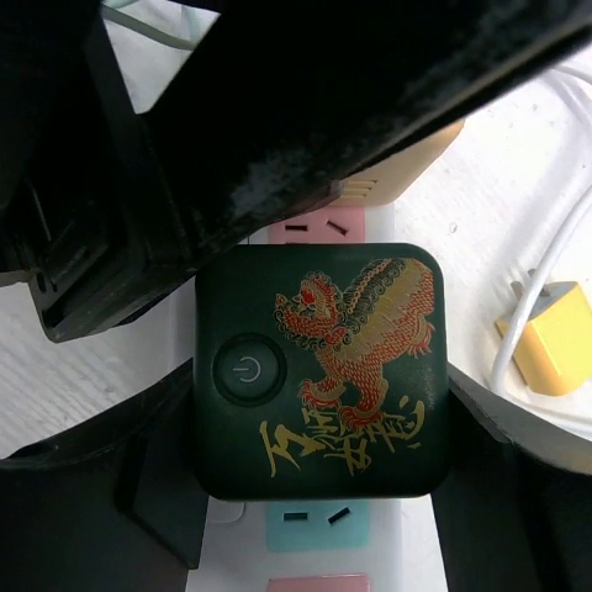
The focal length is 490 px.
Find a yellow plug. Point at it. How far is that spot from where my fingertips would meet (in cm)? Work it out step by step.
Where the fingertips would meet: at (321, 362), depth: about 14.9 cm
Yellow plug: at (564, 348), depth: about 22.8 cm
Forward = object depth - fingertip depth = 22.8 - 14.9 = 7.9 cm
Right of the fingertips: about 11.4 cm
Down from the fingertips: about 0.3 cm
Total distance = sqrt(forward^2 + right^2 + down^2) = sqrt(7.9^2 + 11.4^2 + 0.3^2) = 13.9 cm
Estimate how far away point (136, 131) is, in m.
0.061
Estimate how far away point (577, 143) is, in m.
0.266
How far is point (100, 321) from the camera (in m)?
0.082
